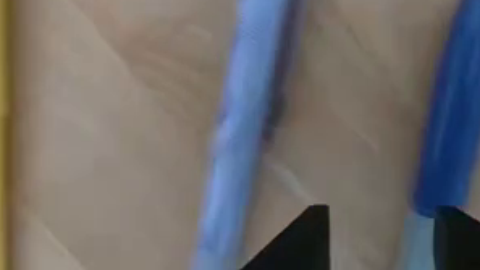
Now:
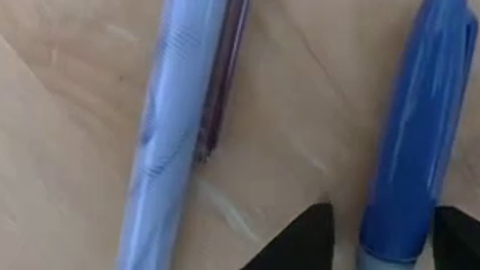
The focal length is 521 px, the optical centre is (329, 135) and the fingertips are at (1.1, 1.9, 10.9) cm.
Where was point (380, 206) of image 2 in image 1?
[426, 176]
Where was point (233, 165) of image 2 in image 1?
[293, 140]
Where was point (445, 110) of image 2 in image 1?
out of view
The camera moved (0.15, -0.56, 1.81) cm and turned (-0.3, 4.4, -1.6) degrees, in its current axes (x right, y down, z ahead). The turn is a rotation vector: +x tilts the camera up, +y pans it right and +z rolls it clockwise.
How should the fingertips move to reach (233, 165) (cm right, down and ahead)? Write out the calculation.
Same point in image 1: (293, 140)
Lens distortion: small
Corrected for the turn = (293, 140) rotated by (0.3, -4.4, 1.6) degrees = (252, 136)
Parallax in y = 136 - 165 = -29 px
Pixels from centre = 136 - 135 = 1 px
Depth = (focal length * move down - pixels from centre * move ahead) / parallax = (521 * (-0.56) - 1 * 1.81) / (-29) = (-291.76 - 1.81) / (-29) = -293.57 / (-29) = 10.1 cm
Right of the camera = (x - centre x) * depth / focal length = (233 - 329) * 10.1 / 521 = -1.9 cm
Down from the camera = (y - centre y) * depth / focal length = (165 - 135) * 10.1 / 521 = 0.6 cm
Offset = (right, down, depth) - fingertips = (-1.9, 0.6, 10.1) - (1.1, 1.9, 10.9) = (-3.0, -1.3, -0.8) cm
Between the fingers? maybe
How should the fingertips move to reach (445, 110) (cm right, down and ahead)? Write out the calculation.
Same point in image 1: out of view, so can't triangulate
Depth ~ 9.3 cm
Right of the camera = (x - centre x) * depth / focal length = (445 - 329) * 9.3 / 521 = 2.1 cm
Down from the camera = (y - centre y) * depth / focal length = (110 - 135) * 9.3 / 521 = -0.4 cm
Offset = (right, down, depth) - fingertips = (2.1, -0.4, 9.3) - (1.1, 1.9, 10.9) = (1.0, -2.3, -1.6) cm
Between the fingers? no
